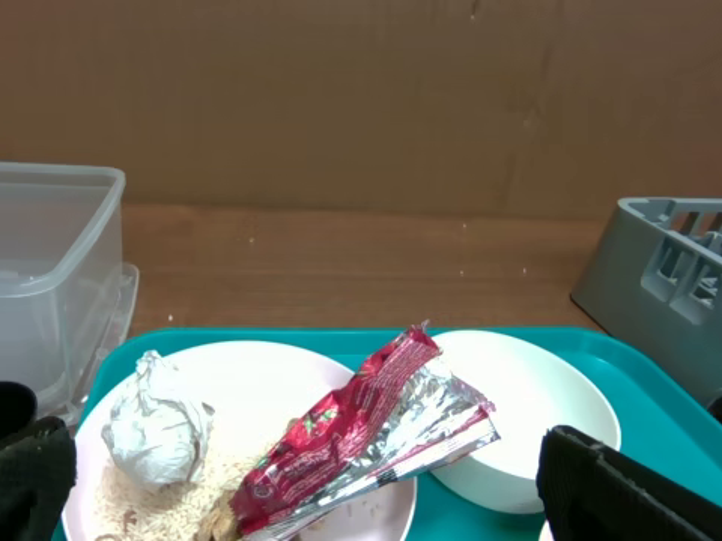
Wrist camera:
Is the gripper's horizontal pixel coordinate larger or smaller than the wrapper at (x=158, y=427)'s, when x is measured from the left edge of the camera image?
Answer: larger
If you ran np.flipud on the photo, which side would the wrapper appear on, right or left?
Answer: left
